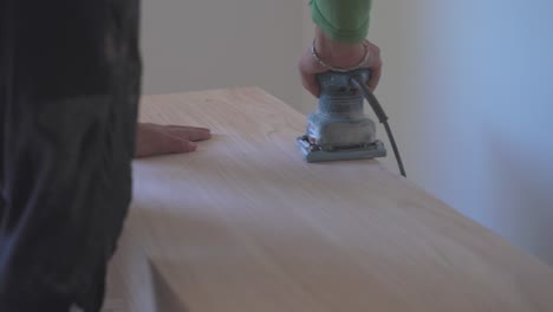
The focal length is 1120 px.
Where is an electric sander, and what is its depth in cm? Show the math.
Position in the image: (344, 121)
Edge pixels: (344, 72), (345, 158)
Size in the image = √((345 − 344)² + (158 − 72)²) = 86 px
Actual size ≈ 13.5 cm
Depth = focal length × actual size / size in the image = 1120 × 13.5 / 86 = 175.8 cm
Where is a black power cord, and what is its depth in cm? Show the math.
Position in the image: (379, 116)
Edge pixels: (357, 75), (405, 176)
Size in the image = √((405 − 357)² + (176 − 75)²) = 112 px
Actual size ≈ 17.4 cm
Depth = focal length × actual size / size in the image = 1120 × 17.4 / 112 = 174.0 cm
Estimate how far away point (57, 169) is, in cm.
108.5
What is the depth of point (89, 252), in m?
1.122
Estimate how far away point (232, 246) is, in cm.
148.1
